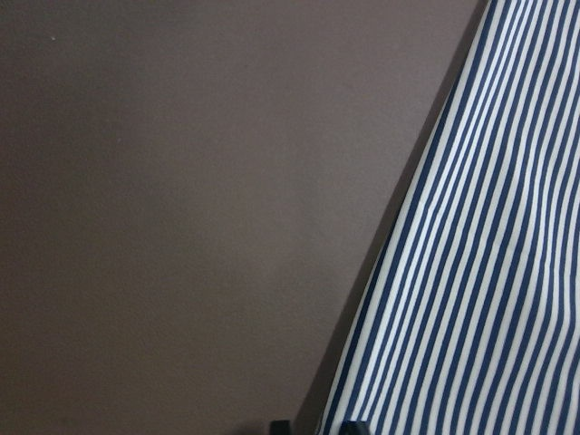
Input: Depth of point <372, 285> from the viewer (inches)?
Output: 6.9 in
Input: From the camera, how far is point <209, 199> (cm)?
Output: 16.6 cm
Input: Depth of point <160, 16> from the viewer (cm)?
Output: 17.0 cm
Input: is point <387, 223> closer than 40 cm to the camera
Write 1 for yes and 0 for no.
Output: 1
